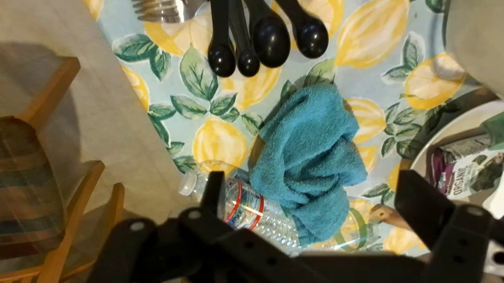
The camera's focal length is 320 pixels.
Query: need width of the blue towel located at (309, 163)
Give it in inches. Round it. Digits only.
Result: 5
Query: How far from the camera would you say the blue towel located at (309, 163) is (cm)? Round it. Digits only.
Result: 39
